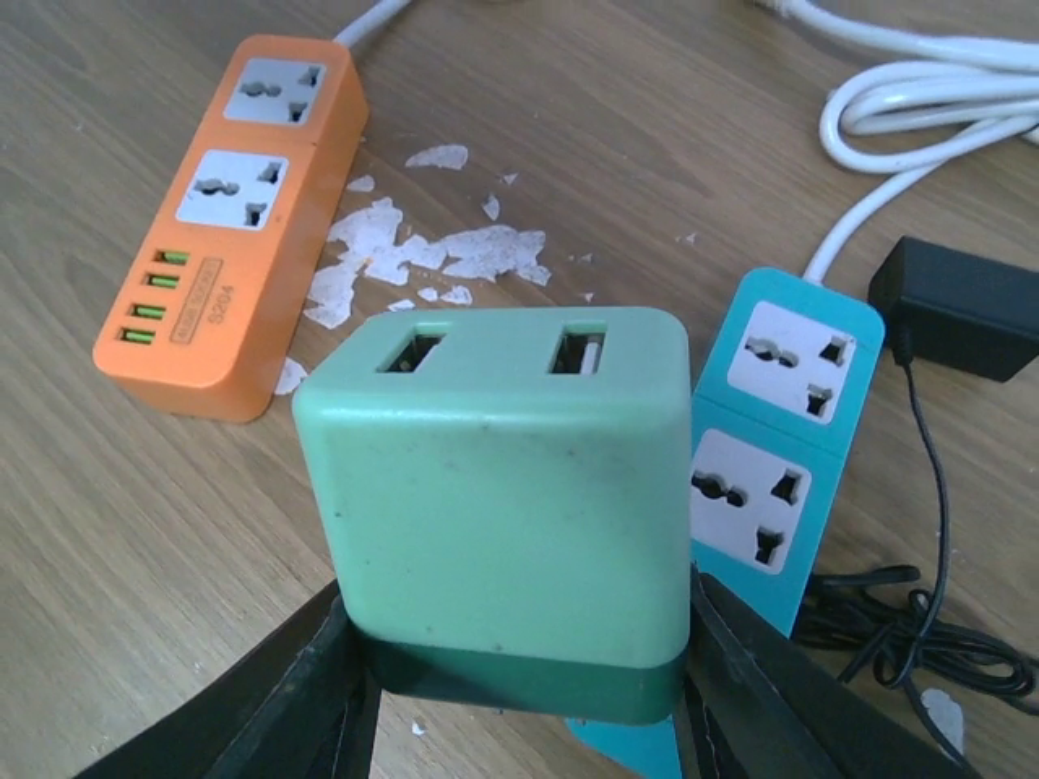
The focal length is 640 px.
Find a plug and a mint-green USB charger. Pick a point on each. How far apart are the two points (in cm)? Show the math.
Plug: at (965, 307), depth ≈ 20.7 cm
Mint-green USB charger: at (495, 455), depth ≈ 6.1 cm
Gap in the image plane ≈ 15.2 cm
Depth gap = 20.7 - 6.1 = 14.6 cm
Distance = √(gap in the image plane² + depth gap²) = √(15.2² + 14.6²) = 21.1 cm
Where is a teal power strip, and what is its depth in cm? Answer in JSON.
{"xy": [791, 364], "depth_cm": 20.6}
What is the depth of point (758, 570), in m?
0.176
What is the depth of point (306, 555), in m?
0.210
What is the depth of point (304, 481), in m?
0.220
